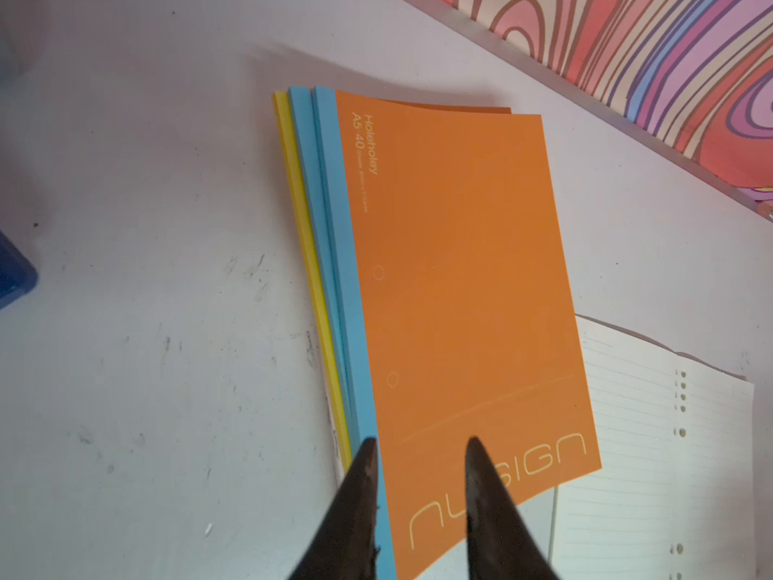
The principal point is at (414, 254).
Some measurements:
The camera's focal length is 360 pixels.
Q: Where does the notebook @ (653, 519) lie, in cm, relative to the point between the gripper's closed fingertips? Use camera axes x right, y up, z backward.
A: (18.8, -14.9, -19.6)
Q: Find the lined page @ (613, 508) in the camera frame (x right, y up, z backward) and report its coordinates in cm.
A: (14.5, -17.8, -27.1)
